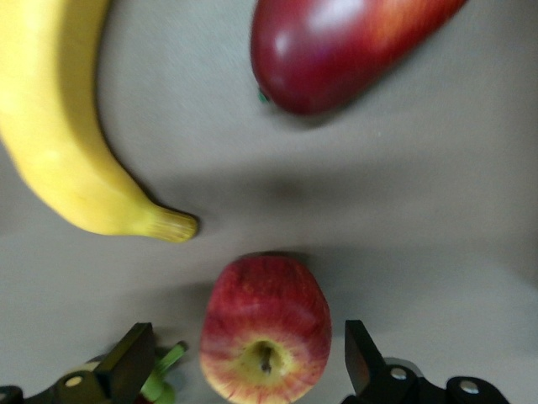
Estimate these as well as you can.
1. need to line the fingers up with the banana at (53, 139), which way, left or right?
left
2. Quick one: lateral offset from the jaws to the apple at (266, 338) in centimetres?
right by 0.8 cm
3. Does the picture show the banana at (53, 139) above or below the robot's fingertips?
above
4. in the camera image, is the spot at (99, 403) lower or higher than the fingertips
lower
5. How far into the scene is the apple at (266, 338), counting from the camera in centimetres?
15.6 cm
